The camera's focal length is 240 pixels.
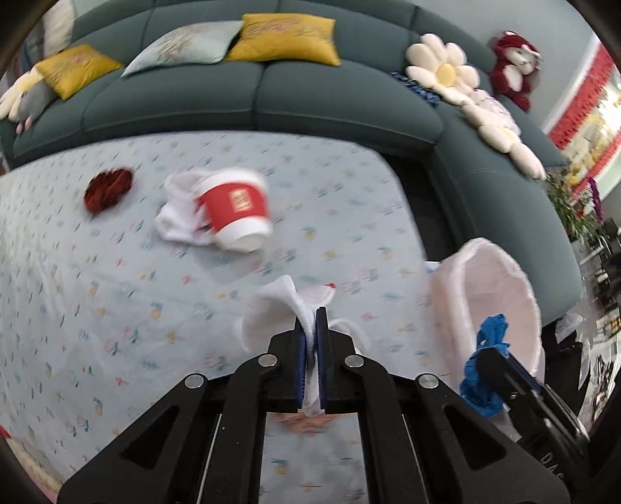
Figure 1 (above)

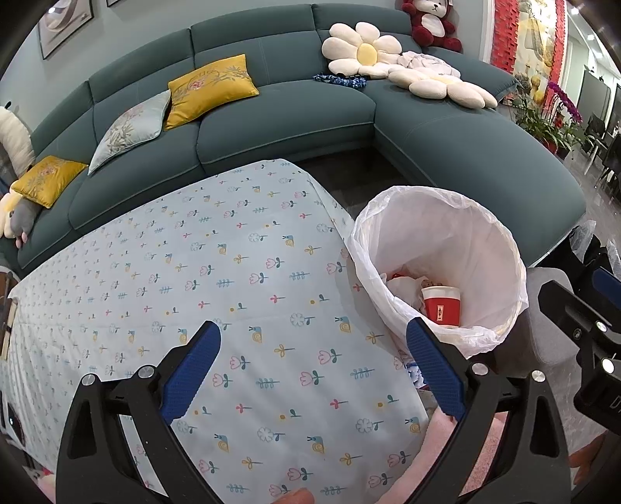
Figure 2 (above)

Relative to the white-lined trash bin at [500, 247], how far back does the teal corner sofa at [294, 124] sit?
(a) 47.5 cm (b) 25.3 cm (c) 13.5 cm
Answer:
(a)
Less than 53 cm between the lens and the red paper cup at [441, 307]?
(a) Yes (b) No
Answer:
(a)
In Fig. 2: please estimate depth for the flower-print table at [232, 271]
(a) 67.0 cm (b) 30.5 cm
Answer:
(b)
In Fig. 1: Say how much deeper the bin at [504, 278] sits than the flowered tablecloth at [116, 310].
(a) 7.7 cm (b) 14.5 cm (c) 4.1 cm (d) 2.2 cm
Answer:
(b)
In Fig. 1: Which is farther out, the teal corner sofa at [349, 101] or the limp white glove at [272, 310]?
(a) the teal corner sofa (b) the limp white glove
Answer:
(a)
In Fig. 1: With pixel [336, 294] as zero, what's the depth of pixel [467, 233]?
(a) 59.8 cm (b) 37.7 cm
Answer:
(b)
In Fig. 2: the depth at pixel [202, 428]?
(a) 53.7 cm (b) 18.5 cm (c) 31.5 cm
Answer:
(b)
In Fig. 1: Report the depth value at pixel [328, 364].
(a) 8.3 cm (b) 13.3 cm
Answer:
(a)
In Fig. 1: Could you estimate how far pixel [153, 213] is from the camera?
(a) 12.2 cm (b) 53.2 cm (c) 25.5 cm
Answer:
(c)
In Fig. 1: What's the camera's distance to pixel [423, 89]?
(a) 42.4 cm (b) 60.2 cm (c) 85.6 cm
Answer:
(c)
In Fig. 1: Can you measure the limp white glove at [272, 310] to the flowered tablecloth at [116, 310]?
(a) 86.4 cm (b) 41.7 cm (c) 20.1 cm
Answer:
(c)
